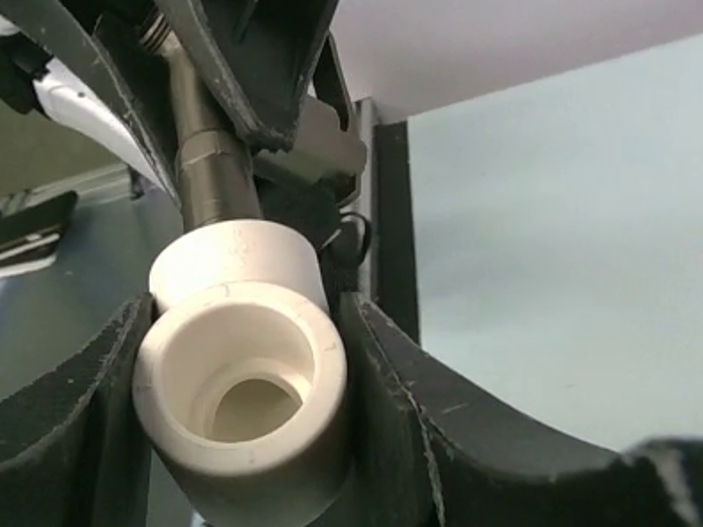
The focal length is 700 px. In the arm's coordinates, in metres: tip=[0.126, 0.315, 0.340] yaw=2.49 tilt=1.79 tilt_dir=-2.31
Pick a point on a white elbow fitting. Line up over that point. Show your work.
White elbow fitting: at (241, 362)
Where the gripper would land: (253, 303)
Error right in the picture ~ 0.002 m
Error up in the picture ~ -0.026 m
Picture right, in the arm's axes = (cos(yaw), sin(yaw)) = (cos(2.49), sin(2.49)) = (-0.795, 0.606)
Picture up, in the arm's axes = (-sin(yaw), cos(yaw)) = (-0.606, -0.795)
Move = error right * picture right + error up * picture up = 0.002 * (-0.795, 0.606) + (-0.026) * (-0.606, -0.795) = (0.014, 0.022) m
Target = tip + move = (0.126, 0.315) + (0.014, 0.022) = (0.140, 0.337) m
Distance to move = sqrt(0.014**2 + 0.022**2) = 0.026 m
Lined up before moving (within 0.02 m)? 0.026 >= 0.02, so no
